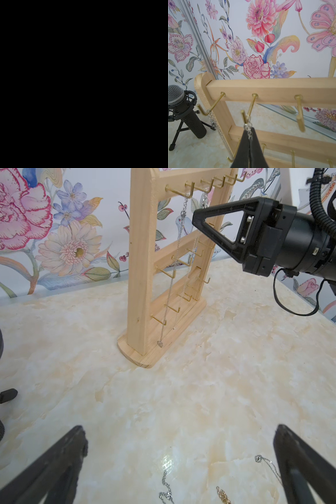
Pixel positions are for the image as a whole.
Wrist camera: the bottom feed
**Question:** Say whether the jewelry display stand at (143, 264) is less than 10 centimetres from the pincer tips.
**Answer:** No

